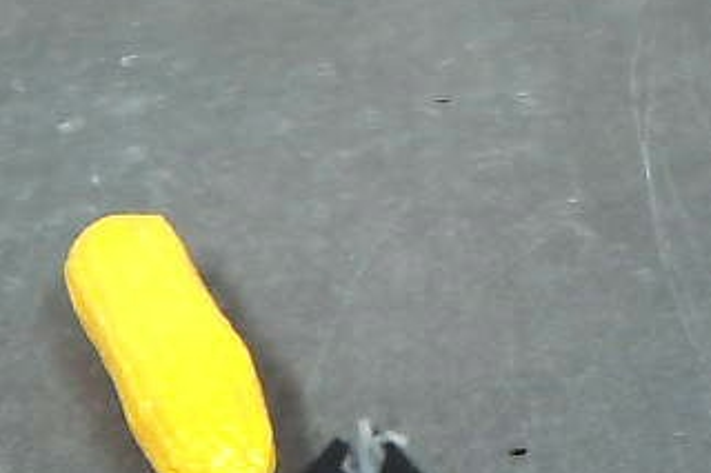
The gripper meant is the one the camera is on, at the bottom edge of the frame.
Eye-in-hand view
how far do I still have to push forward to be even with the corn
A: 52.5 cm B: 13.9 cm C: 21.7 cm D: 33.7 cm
B
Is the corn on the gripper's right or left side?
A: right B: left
B
